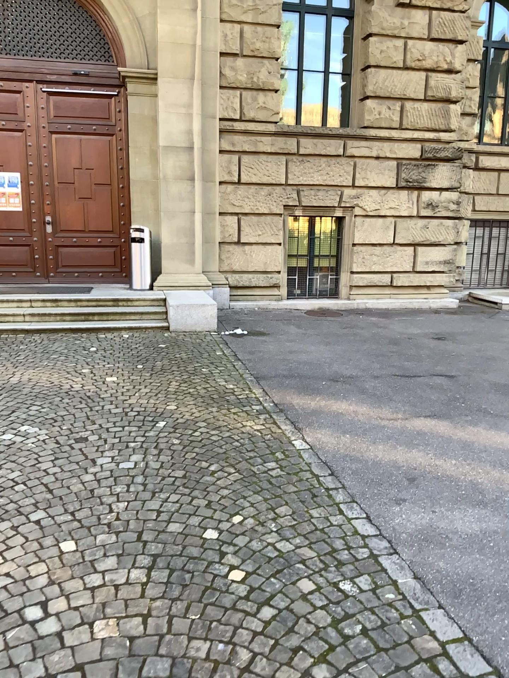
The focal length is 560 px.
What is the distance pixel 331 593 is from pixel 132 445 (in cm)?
198

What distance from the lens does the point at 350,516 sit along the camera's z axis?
10.3 feet

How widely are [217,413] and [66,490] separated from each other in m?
1.55

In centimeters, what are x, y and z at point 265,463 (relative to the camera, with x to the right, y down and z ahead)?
(8, 89, 380)

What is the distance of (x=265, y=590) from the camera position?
99.2 inches

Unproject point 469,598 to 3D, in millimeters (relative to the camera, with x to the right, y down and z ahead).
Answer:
(954, 1182, 2492)

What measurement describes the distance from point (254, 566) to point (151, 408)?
2276 mm

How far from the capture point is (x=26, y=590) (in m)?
2.50

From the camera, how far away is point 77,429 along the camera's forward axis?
427 centimetres

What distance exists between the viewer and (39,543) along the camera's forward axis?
2.85 metres

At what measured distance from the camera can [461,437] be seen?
14.0 ft

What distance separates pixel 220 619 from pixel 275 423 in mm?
2205

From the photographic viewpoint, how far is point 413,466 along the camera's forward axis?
378 centimetres

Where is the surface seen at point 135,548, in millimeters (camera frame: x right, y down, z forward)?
(-591, 1085, 2820)

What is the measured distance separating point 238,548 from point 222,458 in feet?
3.48

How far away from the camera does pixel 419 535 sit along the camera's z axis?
2.97m

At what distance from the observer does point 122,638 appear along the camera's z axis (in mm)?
2232
